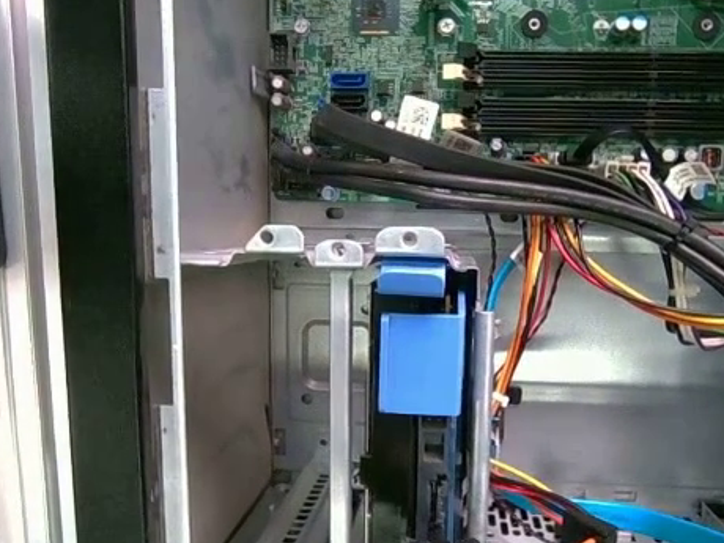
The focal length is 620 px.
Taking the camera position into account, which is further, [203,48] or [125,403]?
[203,48]

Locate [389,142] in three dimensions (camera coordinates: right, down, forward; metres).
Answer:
(0.010, -0.046, 0.228)

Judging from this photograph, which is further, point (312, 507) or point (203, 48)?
point (312, 507)

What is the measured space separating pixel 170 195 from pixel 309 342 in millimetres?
180

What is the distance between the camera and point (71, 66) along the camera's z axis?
0.489 feet

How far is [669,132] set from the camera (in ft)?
0.889

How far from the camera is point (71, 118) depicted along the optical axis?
0.492 feet

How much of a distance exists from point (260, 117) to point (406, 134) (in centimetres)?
9.6

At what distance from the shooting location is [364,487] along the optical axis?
0.550 feet

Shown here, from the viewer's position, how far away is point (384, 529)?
0.543 feet

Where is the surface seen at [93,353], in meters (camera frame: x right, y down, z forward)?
(-0.065, 0.020, 0.153)

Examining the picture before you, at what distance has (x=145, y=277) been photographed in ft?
0.507

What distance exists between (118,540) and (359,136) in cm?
15.3

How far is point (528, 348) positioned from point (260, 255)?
0.187m

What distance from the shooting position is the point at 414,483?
0.540 feet

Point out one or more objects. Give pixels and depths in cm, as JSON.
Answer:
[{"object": "disk", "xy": [419, 353], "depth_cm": 15.7}]

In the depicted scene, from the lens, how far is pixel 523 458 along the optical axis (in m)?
0.314

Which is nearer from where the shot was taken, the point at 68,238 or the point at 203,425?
the point at 68,238
